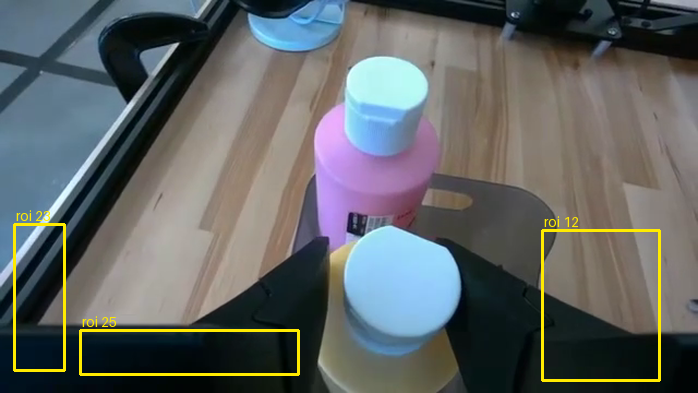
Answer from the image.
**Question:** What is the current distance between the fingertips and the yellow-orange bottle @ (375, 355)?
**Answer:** 2.8 centimetres

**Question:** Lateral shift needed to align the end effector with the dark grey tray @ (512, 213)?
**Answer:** right: 8.6 centimetres

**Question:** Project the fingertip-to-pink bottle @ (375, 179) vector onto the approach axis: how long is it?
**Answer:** 2.5 centimetres

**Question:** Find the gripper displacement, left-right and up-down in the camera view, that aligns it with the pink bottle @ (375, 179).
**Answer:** left: 0.1 centimetres; up: 1.9 centimetres

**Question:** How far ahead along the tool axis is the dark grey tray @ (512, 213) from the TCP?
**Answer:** 9.9 centimetres

